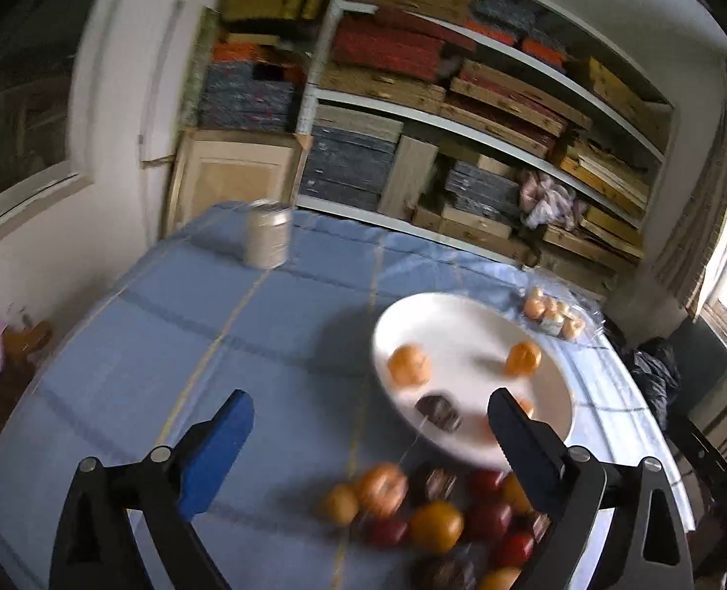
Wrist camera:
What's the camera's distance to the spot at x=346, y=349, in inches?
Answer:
About 13.0 in.
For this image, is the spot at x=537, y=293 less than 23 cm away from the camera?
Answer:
Nope.
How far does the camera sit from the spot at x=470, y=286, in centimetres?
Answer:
Roughly 53.7 cm.
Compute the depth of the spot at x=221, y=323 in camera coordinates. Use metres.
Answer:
Maybe 0.310 m.
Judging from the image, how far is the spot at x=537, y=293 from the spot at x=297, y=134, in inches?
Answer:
It's about 45.7 in.
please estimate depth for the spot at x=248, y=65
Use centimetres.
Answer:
Roughly 107.2 cm from the viewpoint.
